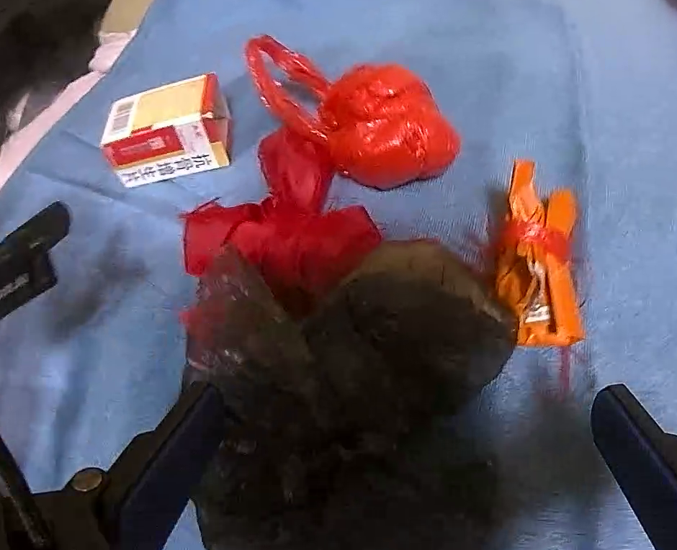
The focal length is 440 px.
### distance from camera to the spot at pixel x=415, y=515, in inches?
About 5 in from the camera.

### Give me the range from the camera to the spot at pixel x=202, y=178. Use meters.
Around 0.28 m.

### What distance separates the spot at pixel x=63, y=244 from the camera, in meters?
It's roughly 0.27 m from the lens.

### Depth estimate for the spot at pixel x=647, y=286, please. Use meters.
It's 0.15 m away.

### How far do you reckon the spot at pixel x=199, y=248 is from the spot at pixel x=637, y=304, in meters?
They're about 0.18 m apart.

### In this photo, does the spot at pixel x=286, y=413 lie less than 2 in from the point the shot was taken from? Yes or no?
No.

